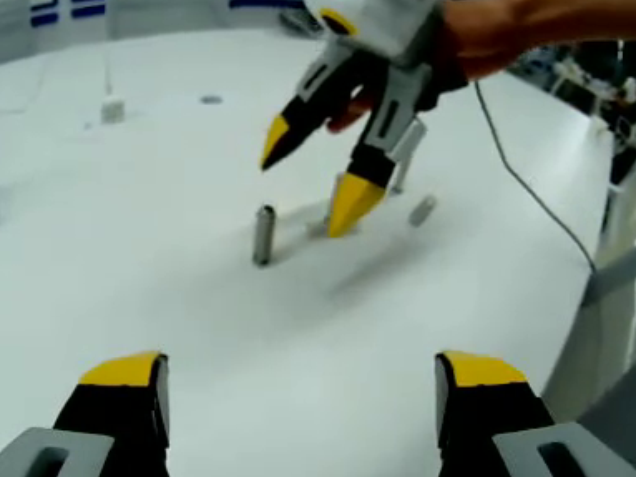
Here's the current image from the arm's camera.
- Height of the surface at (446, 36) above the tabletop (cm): 20.5
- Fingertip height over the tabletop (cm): 11.2
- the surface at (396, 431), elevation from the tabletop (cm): 0.0
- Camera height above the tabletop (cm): 22.6
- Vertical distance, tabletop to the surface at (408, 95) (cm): 16.3
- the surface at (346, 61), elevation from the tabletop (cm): 16.5
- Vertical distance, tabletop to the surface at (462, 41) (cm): 20.6
